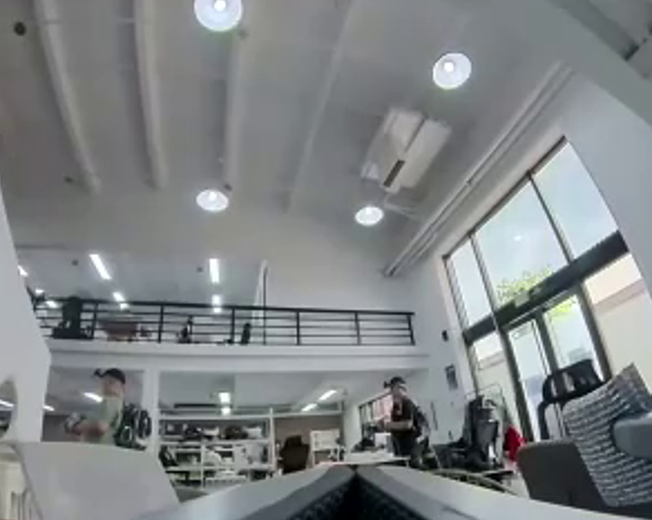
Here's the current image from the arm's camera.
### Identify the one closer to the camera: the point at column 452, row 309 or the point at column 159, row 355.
The point at column 159, row 355

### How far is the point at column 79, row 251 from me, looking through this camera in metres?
5.12 meters

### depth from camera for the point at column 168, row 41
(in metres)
4.07 meters

